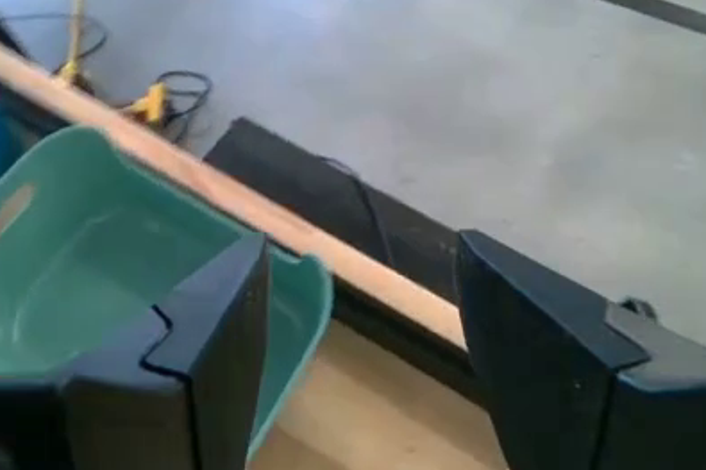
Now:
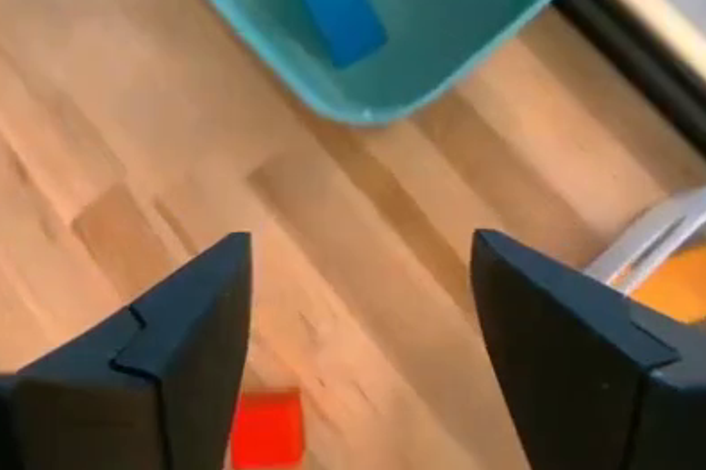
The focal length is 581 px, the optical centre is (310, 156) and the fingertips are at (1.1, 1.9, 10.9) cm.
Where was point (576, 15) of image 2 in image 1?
[352, 323]
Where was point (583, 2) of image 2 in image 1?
[350, 313]
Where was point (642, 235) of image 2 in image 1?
out of view
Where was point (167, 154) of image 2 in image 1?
out of view
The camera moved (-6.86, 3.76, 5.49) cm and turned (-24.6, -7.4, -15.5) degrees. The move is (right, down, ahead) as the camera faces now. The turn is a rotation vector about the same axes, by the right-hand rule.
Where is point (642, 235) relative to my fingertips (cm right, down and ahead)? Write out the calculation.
Match in image 1: out of view, so can't triangulate
Estimated depth ~ 25.9 cm
Right of the camera = (x - centre x) * depth / focal length = (642 - 310) * 25.9 / 581 = 14.8 cm
Down from the camera = (y - centre y) * depth / focal length = (235 - 156) * 25.9 / 581 = 3.5 cm
From the fingertips = (right, down, depth) - fingertips = (14.8, 3.5, 25.9) - (1.1, 1.9, 10.9) = (13.7, 1.6, 15.0) cm
Is that point where the fingertips would close? no
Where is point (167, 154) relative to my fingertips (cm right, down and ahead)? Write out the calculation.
Match in image 1: out of view, so can't triangulate
Estimated depth ~ 32.2 cm
Right of the camera = (x - centre x) * depth / focal length = (167 - 310) * 32.2 / 581 = -7.9 cm
Down from the camera = (y - centre y) * depth / focal length = (154 - 156) * 32.2 / 581 = -0.1 cm
From the fingertips = (right, down, depth) - fingertips = (-7.9, -0.1, 32.2) - (1.1, 1.9, 10.9) = (-9.0, -2.0, 21.3) cm
Is that point where the fingertips would close? no
